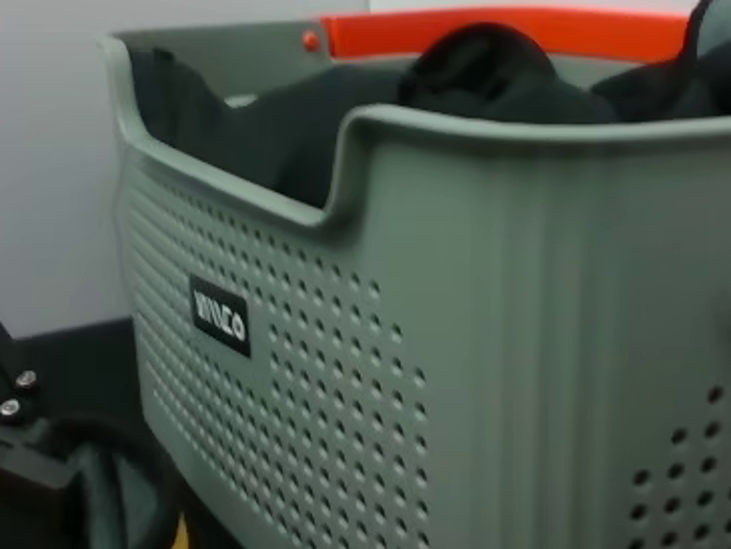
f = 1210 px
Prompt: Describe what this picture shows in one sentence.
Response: A grey-green plastic basket with small holes in its sides, a black label and an orange handle holds dark, fabric-like items, with a pale wall behind it.

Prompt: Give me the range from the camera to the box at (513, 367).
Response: about 11.9 inches

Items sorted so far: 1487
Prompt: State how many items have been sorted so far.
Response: 1487 items

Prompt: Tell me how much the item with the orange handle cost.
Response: I can't tell its price from a photo.

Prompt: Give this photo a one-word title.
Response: Basket

